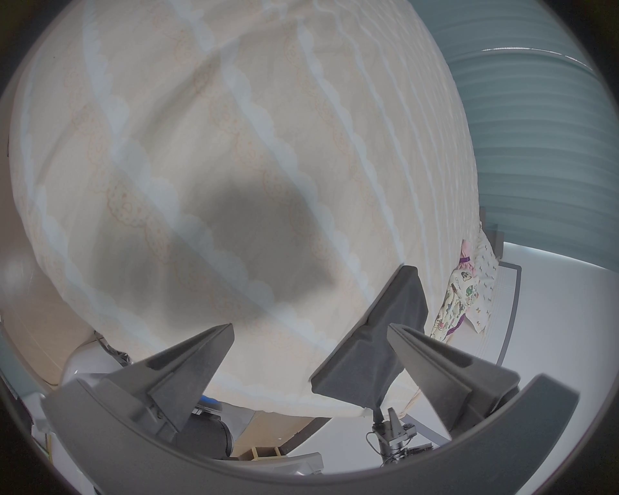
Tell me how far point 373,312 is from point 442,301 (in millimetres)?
477

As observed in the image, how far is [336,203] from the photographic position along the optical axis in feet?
0.449

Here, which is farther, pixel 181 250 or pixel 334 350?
pixel 334 350

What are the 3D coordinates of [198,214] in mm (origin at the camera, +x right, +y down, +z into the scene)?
(-62, -19, 83)

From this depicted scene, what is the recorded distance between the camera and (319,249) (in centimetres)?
13.5

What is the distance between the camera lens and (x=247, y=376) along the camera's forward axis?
0.117 metres

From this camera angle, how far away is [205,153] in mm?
78

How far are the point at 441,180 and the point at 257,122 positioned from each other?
376 mm

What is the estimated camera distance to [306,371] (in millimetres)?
154

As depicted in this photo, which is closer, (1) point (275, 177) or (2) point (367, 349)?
(1) point (275, 177)

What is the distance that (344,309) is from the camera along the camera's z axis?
0.549 feet

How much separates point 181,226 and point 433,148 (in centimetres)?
39.7

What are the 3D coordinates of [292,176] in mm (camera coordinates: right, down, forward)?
(-11, -49, 111)

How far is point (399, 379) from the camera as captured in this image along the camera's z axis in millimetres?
403

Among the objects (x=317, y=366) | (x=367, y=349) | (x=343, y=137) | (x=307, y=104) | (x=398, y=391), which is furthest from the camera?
(x=398, y=391)

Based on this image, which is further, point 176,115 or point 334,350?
point 334,350

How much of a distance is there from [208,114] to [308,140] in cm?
7.0

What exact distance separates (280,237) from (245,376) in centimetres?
12.2

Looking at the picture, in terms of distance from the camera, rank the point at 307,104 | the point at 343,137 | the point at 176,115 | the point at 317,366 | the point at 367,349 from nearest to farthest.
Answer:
the point at 176,115
the point at 307,104
the point at 343,137
the point at 317,366
the point at 367,349

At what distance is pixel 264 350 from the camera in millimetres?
122

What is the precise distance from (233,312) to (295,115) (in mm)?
146

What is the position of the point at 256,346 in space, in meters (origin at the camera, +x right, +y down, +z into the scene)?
(-0.041, 0.078, 0.118)

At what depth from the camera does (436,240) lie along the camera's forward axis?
0.998ft
